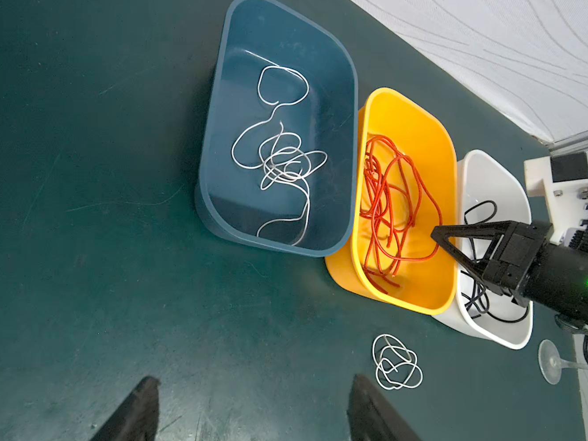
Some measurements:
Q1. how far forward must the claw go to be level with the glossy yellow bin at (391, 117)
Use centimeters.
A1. 35.4

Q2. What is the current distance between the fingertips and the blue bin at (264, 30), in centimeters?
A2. 34.9

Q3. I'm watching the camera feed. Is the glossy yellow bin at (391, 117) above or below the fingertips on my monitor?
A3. above

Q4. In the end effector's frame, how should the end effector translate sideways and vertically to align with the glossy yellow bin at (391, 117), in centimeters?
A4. right by 18.5; up by 3.3

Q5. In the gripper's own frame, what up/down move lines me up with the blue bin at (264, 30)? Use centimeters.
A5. up by 12.3

